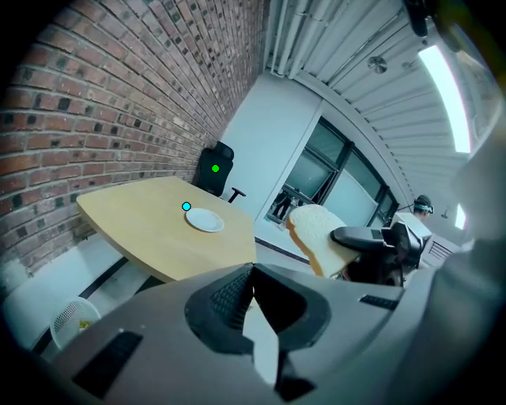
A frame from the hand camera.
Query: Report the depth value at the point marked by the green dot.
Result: 151 centimetres
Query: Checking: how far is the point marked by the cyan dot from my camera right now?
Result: 48 centimetres
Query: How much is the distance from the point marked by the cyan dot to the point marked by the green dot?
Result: 115 centimetres
